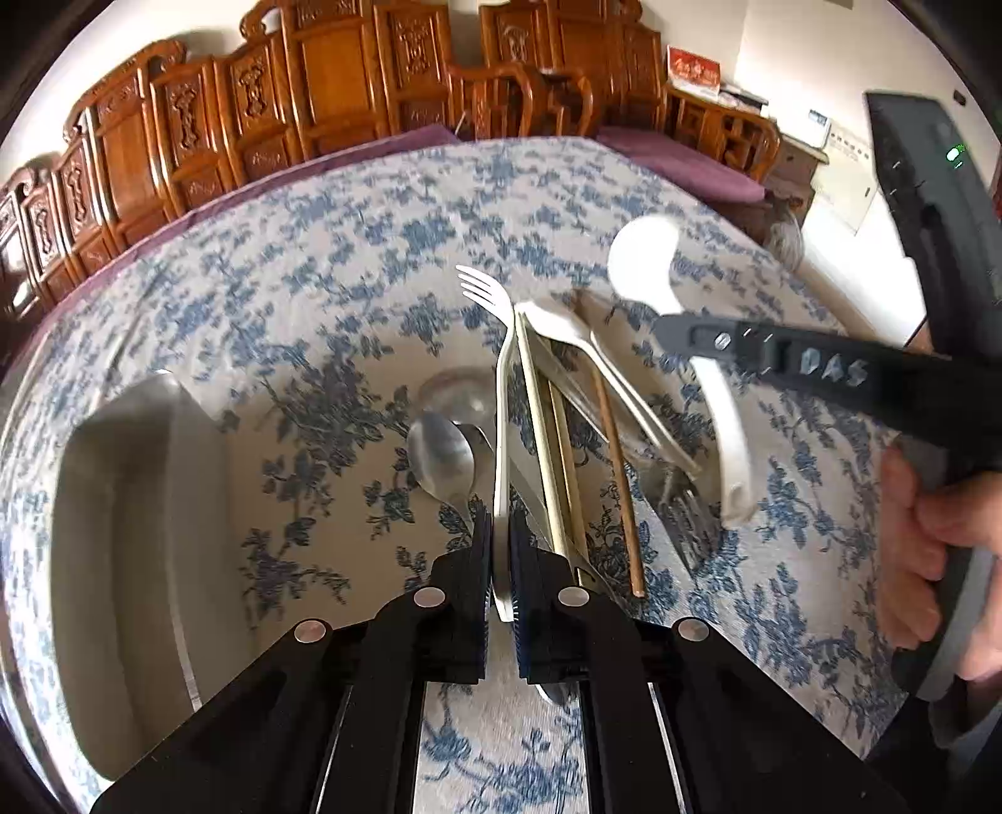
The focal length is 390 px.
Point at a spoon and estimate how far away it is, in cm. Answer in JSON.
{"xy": [439, 453], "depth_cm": 18.1}
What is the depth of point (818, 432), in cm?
19.7
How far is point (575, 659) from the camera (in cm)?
6.3
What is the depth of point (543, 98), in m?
0.493
